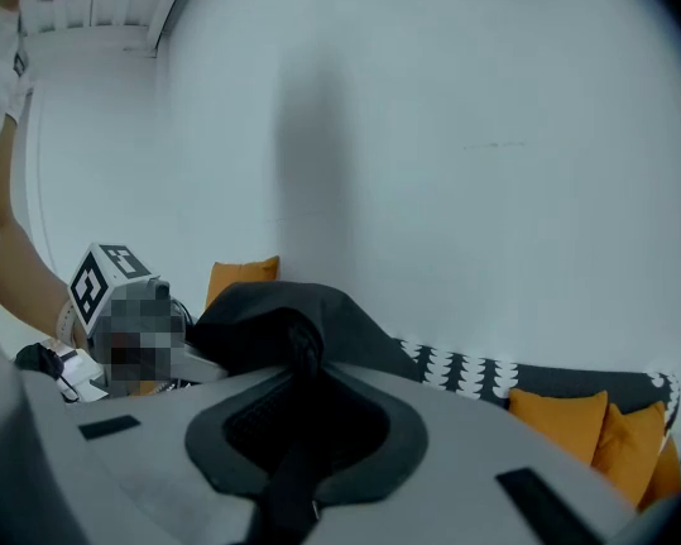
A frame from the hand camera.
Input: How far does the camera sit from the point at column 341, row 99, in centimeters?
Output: ~29.7 centimeters
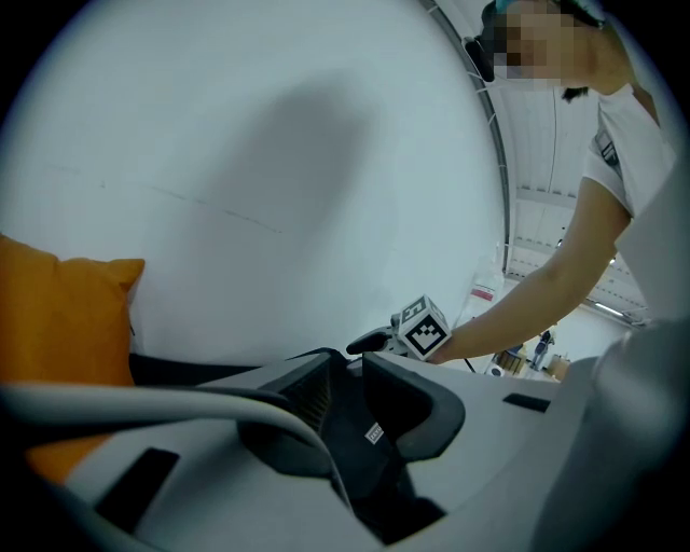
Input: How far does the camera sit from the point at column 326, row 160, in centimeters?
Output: ~28.7 centimeters
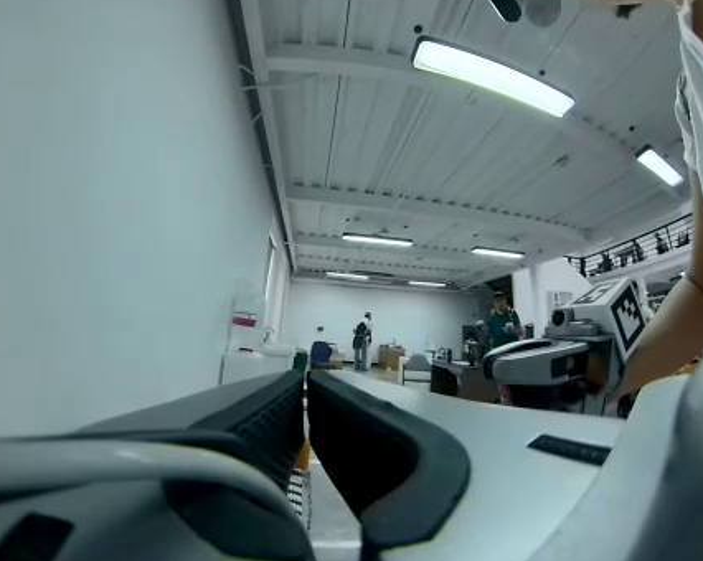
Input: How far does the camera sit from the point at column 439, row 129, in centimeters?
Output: ~197.6 centimeters
